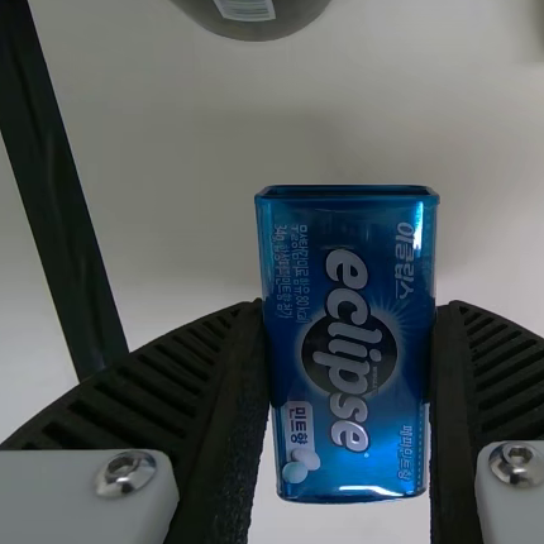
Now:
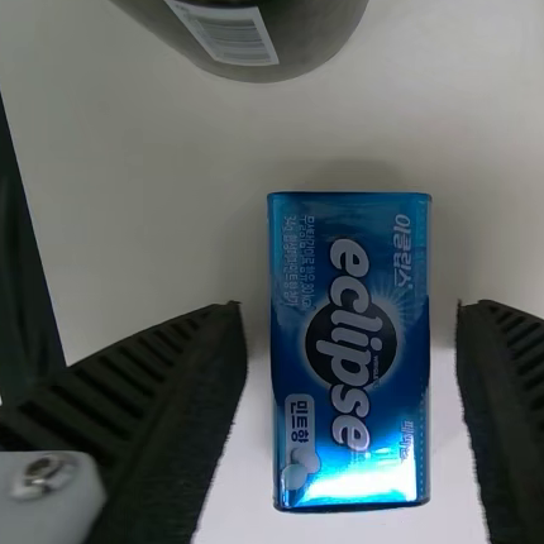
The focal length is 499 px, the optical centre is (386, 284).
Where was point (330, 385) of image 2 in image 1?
moved
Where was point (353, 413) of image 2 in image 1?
moved
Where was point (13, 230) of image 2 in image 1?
[59, 174]
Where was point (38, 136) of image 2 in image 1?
[76, 93]
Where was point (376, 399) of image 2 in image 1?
moved
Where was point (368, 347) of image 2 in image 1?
moved
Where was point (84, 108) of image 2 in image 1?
[113, 68]
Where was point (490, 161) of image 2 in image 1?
[454, 100]
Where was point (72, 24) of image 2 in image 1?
out of view
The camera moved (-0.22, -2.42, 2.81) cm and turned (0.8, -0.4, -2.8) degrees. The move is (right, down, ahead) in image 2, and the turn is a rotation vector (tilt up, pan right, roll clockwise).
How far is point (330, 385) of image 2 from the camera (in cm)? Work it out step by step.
Same point in image 1: it moved, so can't triangulate
Estimated depth ~ 10.6 cm
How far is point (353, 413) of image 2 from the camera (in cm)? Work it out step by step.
Same point in image 1: it moved, so can't triangulate
Estimated depth ~ 10.7 cm
